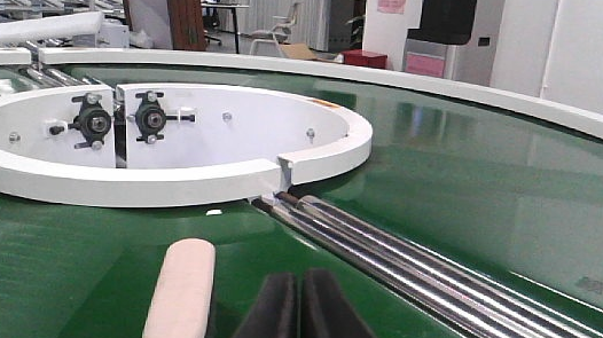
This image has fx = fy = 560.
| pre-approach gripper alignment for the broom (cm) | left 7.2, down 13.6 |
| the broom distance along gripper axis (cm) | 18.7 |
